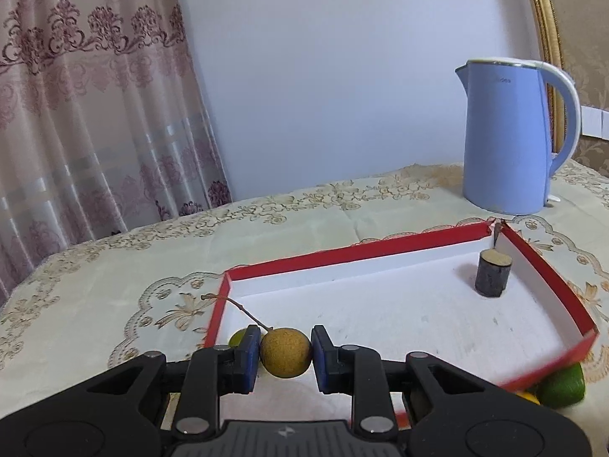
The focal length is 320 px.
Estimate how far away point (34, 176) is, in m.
0.622
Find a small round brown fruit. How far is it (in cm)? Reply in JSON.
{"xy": [284, 348], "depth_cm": 12.5}
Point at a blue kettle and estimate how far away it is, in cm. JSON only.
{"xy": [510, 164], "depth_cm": 35.0}
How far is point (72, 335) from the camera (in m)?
0.330
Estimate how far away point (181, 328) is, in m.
0.313
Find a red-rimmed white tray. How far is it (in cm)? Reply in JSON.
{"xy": [396, 297], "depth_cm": 28.7}
